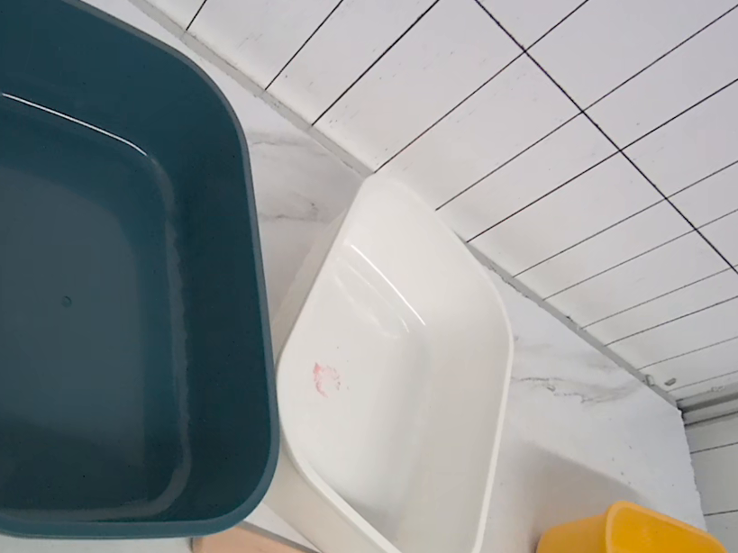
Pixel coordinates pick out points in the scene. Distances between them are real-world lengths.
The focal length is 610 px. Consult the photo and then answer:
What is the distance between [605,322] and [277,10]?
52.1cm

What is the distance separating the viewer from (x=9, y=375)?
0.250 meters

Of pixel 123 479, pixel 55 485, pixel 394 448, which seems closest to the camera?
pixel 55 485

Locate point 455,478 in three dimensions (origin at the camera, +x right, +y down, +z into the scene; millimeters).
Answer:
(54, 126, 413)

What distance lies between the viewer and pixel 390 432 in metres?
0.446

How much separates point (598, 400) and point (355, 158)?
0.362 meters

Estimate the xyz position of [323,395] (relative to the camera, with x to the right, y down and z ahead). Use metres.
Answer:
(-0.030, 0.076, 0.409)

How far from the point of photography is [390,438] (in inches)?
17.45

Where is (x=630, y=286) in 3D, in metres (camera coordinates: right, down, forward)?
(0.266, 0.019, 0.756)

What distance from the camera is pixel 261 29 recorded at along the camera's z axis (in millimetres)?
494

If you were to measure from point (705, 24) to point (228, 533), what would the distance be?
18.51 inches

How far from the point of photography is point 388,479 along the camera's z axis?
42.3 centimetres

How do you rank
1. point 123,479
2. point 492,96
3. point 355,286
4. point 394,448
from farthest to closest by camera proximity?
point 492,96, point 355,286, point 394,448, point 123,479

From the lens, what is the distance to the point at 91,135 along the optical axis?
1.121 feet

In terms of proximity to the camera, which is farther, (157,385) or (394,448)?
(394,448)

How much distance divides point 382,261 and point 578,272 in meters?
0.318

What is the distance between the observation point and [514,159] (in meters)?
0.611

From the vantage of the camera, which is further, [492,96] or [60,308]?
[492,96]

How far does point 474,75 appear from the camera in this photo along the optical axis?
543 mm

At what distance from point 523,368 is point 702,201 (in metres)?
0.208

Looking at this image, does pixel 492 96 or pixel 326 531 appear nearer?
pixel 326 531

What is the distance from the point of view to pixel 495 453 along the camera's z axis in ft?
1.345

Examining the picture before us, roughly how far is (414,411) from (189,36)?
0.319m
